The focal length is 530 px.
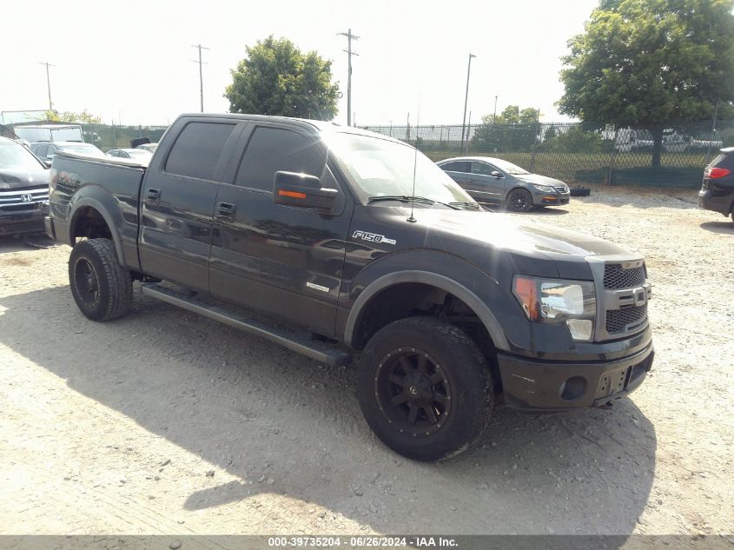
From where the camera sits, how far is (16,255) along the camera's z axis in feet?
25.3

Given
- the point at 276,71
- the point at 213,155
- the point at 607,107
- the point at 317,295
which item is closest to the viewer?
the point at 317,295

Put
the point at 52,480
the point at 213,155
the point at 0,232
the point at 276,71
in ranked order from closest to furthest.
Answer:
1. the point at 52,480
2. the point at 213,155
3. the point at 0,232
4. the point at 276,71

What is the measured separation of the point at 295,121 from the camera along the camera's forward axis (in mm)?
3904

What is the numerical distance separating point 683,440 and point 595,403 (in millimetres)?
1110

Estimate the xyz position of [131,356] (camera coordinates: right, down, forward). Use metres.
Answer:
(-1.92, 0.67, 4.36)

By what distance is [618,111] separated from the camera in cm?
2003

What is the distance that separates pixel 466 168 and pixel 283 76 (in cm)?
2310

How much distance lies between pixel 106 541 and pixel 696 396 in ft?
13.0

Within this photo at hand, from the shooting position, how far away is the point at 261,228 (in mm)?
3711

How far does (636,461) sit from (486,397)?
3.85 feet

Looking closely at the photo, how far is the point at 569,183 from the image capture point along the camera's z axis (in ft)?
68.6

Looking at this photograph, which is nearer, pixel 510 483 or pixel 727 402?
pixel 510 483

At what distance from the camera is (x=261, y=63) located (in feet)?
111

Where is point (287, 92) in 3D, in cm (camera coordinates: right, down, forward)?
(-502, -1146, 3353)

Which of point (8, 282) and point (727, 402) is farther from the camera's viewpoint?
point (8, 282)

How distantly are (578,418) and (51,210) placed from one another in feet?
17.6

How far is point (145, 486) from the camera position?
279cm

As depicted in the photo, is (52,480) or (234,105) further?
(234,105)

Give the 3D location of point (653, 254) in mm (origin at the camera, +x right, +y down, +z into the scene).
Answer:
(4651, -338, 8664)

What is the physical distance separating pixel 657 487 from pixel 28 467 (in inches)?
136

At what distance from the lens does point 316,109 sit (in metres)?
34.7

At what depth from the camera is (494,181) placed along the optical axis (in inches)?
551
